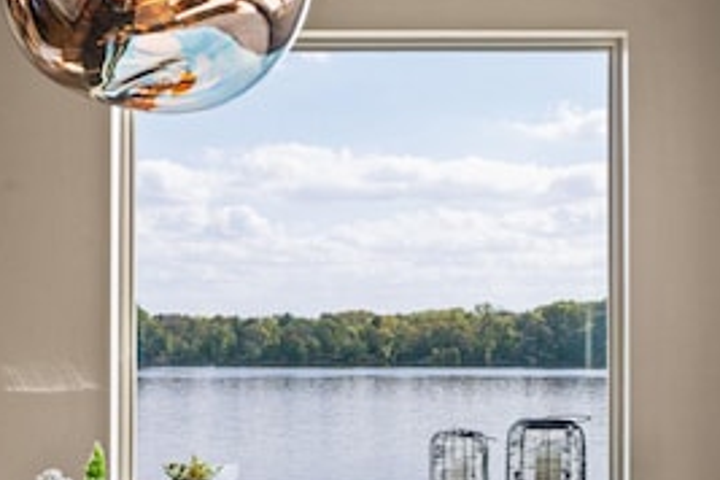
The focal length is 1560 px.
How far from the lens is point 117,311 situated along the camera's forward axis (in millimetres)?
5172

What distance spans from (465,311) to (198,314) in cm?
90

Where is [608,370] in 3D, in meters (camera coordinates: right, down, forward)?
(0.83, 0.44, 5.18)

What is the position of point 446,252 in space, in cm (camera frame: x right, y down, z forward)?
(29, 4, 529)

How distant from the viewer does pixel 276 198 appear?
5338mm

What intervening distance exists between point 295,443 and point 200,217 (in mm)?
828

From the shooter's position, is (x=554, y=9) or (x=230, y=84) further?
(x=554, y=9)

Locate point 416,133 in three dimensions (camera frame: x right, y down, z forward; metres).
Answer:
(0.19, -0.36, 5.29)

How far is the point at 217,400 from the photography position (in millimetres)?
5246

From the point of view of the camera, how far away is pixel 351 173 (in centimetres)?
532

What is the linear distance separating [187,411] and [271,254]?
0.60m

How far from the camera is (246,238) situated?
210 inches

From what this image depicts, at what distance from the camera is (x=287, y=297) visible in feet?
17.4

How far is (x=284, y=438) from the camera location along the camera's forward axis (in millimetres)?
5230

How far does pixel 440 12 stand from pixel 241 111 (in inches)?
30.2

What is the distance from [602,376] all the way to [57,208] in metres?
1.87

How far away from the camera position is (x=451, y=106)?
5.27 metres

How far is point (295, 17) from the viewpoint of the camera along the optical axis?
202 cm

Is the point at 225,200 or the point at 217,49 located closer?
the point at 217,49

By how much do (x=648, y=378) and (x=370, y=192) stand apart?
1.13 meters

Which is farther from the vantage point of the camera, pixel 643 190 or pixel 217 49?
pixel 643 190
